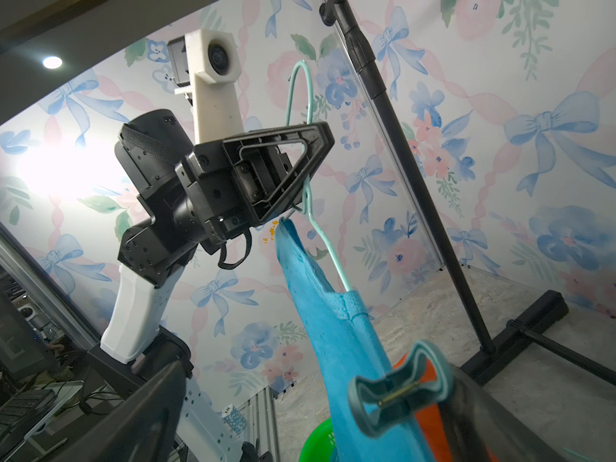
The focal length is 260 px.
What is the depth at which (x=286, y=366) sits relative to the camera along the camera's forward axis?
0.853 metres

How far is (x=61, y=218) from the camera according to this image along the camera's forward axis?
66.3 centimetres

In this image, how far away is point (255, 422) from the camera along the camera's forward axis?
2.465 feet

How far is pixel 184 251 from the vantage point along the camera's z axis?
314 mm

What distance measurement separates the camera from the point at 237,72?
0.208 metres

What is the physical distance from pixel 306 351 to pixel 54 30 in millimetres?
2399

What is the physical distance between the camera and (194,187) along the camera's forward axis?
0.191 metres

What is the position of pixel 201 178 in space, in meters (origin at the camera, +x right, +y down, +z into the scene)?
(-0.077, -0.035, 0.189)

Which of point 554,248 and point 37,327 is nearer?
point 554,248

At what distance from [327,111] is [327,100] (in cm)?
2.8

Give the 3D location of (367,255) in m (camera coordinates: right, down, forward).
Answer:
(0.199, 0.075, 0.862)

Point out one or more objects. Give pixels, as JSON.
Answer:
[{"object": "blue t-shirt", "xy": [321, 303]}, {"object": "teal clothespin", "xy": [397, 389]}]

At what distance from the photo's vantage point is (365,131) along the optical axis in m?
0.805

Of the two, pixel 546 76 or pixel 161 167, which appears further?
pixel 546 76

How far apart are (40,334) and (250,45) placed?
0.779m

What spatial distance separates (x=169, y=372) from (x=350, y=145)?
790mm

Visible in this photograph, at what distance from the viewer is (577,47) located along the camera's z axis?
35.1 cm
